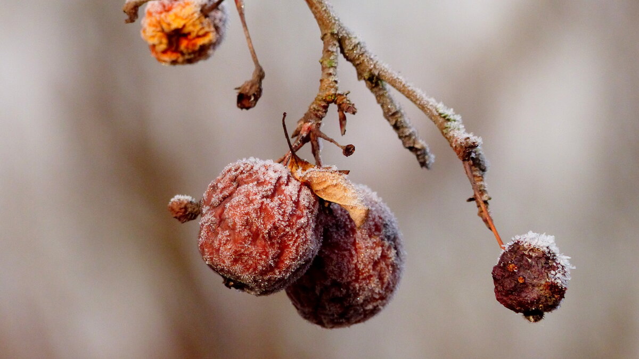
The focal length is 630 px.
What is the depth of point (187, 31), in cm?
11.1
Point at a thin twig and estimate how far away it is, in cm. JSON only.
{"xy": [325, 84], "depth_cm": 11.1}
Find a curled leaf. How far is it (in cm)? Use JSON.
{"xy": [336, 191], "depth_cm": 10.5}
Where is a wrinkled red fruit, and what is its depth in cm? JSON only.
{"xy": [351, 267], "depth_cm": 11.8}
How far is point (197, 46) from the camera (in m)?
0.113
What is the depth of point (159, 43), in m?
0.112
